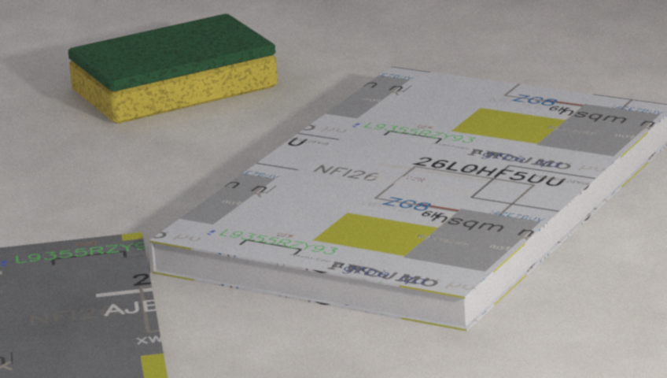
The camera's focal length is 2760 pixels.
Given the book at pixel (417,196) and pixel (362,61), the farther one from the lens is pixel (362,61).
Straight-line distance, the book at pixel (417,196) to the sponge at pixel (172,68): 0.21m.
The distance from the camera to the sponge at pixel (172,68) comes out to 1.41m.
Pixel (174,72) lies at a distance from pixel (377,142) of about 0.14m.
